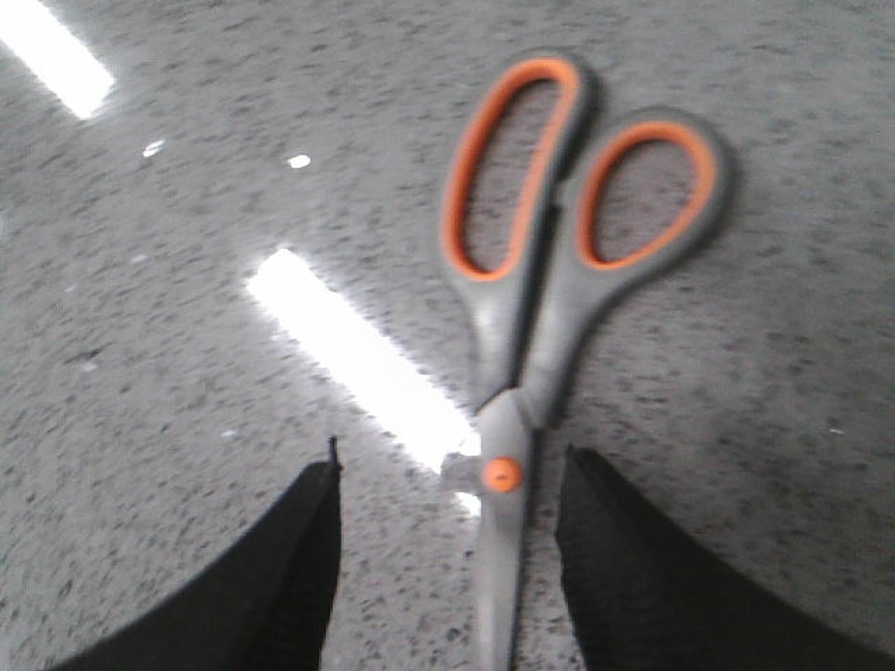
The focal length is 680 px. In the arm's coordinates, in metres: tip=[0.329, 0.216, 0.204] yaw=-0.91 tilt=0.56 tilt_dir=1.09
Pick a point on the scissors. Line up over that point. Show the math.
Scissors: at (533, 306)
Going straight down, the gripper lands at: (525, 471)
Error right in the image ≈ 0.006 m
Error up in the image ≈ 0.046 m
Image right, in the arm's axes = (cos(yaw), sin(yaw)) = (cos(-0.91), sin(-0.91)) = (0.614, -0.790)
Image up, in the arm's axes = (-sin(yaw), cos(yaw)) = (0.790, 0.614)
Move = error right * image right + error up * image up = 0.006 * (0.614, -0.790) + 0.046 * (0.790, 0.614) = (0.040, 0.024) m
Goal = tip + move = (0.329, 0.216) + (0.040, 0.024) = (0.369, 0.240) m
Distance to move = sqrt(0.040^2 + 0.024^2) = 0.047 m
Lined up to begin with (within 0.02 m)? 0.047 >= 0.02, so no
